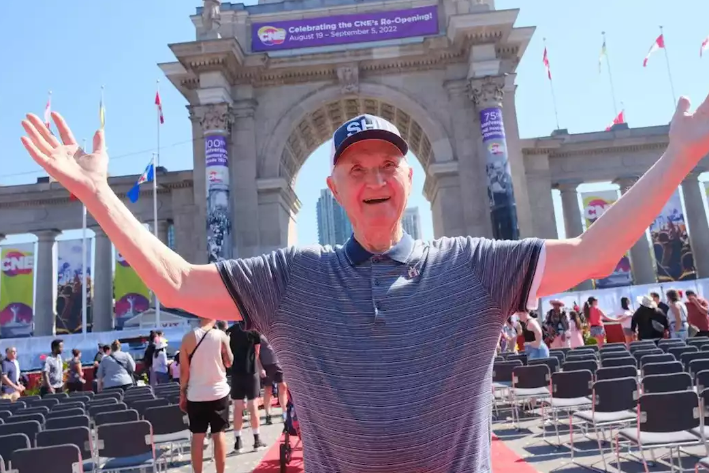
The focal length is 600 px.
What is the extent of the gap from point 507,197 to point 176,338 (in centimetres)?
1632

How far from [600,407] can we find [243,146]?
86.5 ft

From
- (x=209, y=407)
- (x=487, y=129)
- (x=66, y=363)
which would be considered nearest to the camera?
(x=209, y=407)

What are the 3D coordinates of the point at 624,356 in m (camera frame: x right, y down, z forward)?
(5.05, 2.25, 11.38)

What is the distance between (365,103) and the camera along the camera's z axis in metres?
33.9

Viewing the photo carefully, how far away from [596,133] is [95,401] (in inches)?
1338

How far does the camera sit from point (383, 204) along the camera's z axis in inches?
75.5

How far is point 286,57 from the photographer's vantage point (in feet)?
104

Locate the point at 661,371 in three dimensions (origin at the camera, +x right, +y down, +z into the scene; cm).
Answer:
(450, 198, 891)

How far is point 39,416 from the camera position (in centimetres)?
917

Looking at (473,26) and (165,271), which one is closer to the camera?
(165,271)

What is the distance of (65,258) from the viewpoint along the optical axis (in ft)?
117

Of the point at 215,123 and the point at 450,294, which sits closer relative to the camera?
the point at 450,294

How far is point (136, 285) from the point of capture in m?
36.6

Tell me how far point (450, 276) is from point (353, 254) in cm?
31

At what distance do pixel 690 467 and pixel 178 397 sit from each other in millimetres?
8301

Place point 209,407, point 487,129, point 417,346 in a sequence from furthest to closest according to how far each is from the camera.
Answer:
point 487,129, point 209,407, point 417,346

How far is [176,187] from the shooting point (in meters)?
35.8

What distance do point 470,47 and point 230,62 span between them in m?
12.4

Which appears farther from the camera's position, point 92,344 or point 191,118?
point 191,118

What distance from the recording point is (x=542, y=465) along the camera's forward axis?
8120 mm

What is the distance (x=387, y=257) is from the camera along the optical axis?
186cm

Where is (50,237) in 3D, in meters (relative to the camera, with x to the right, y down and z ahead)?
(-18.79, 0.05, 37.18)
